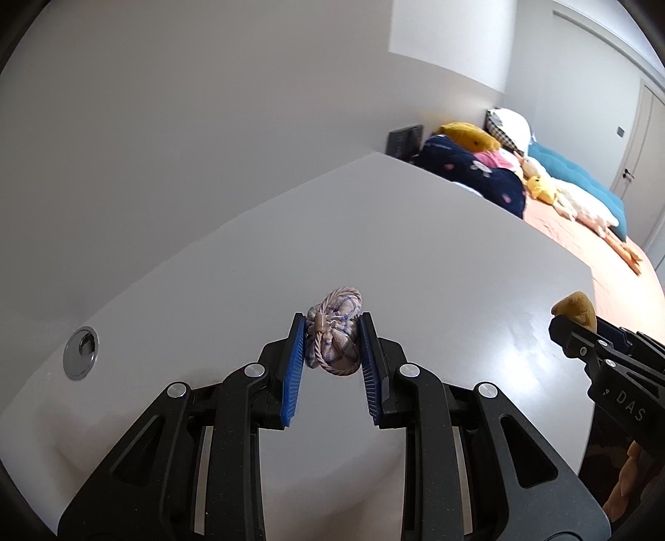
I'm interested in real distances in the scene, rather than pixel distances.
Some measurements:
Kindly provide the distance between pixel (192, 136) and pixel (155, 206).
approximately 80 millimeters

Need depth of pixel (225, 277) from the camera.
approximately 243 millimeters

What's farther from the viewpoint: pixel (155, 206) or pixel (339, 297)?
pixel (155, 206)

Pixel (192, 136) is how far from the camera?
approximately 205 millimeters

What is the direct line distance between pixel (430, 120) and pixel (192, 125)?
approximately 657 millimeters

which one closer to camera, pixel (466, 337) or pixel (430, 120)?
pixel (466, 337)

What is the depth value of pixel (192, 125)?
approximately 198 millimeters

